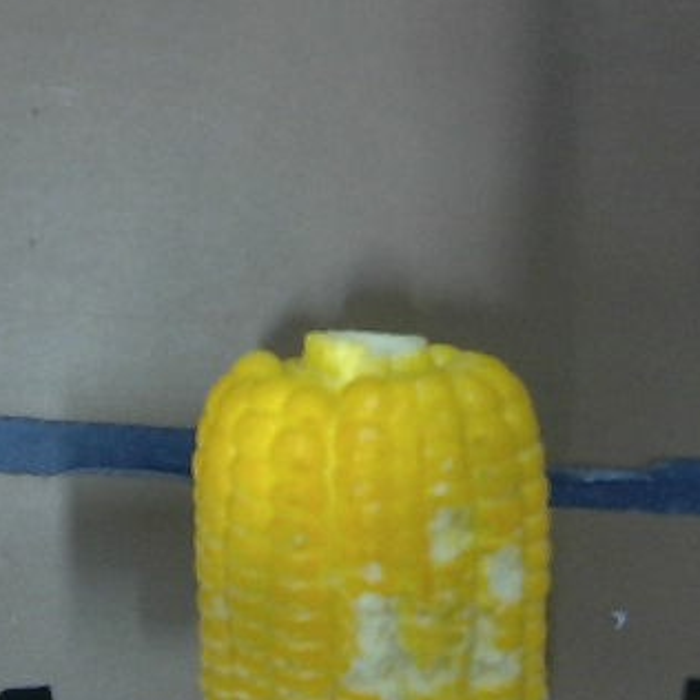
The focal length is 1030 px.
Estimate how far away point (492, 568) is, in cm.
13.1
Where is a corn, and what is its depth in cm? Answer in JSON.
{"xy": [375, 605], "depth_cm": 12.8}
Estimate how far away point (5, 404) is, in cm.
17.7
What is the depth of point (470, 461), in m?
0.132
